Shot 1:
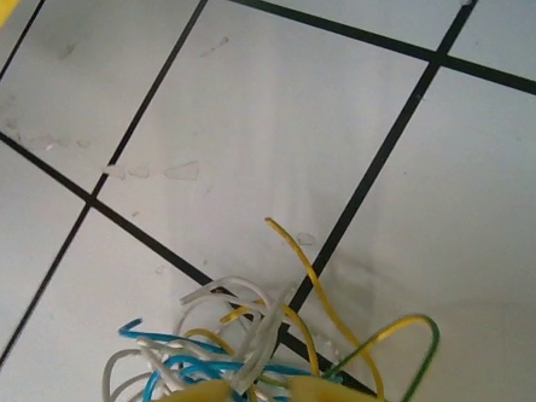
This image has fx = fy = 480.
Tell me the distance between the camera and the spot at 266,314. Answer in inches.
5.9 in.
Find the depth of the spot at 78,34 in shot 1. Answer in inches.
9.0 in.
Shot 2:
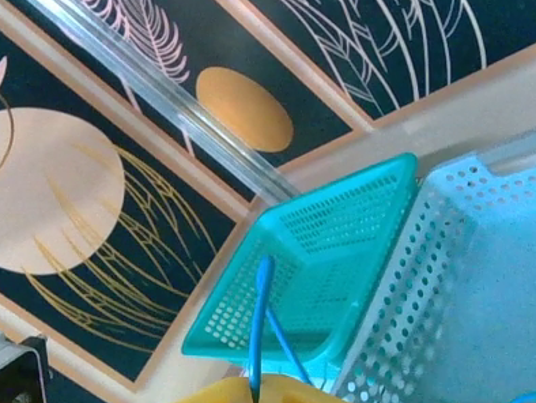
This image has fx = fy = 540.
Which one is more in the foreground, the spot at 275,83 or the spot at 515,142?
The spot at 515,142.
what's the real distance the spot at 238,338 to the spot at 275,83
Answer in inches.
14.4 in.
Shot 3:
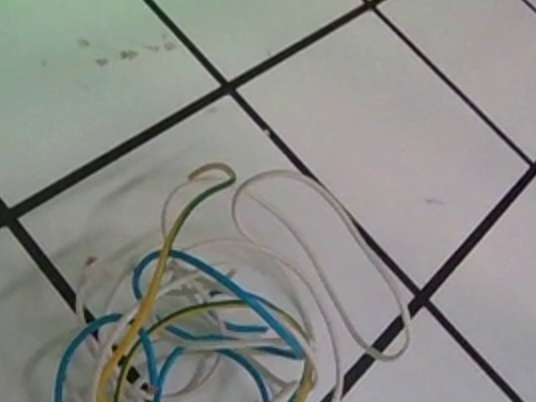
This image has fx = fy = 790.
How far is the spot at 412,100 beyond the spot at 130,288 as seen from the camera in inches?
3.9 in.
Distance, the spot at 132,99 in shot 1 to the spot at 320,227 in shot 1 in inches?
4.0 in.
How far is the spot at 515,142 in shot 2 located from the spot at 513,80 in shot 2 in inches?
4.0 in.
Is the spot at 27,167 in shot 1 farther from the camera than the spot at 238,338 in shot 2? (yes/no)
No.
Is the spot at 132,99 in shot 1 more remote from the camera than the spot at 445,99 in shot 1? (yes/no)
Yes.
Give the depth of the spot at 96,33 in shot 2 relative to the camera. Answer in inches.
33.0 in.
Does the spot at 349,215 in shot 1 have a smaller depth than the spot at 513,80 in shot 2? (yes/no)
Yes.
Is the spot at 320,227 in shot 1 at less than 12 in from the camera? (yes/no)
Yes.
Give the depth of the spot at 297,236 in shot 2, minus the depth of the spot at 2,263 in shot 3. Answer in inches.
24.1 in.
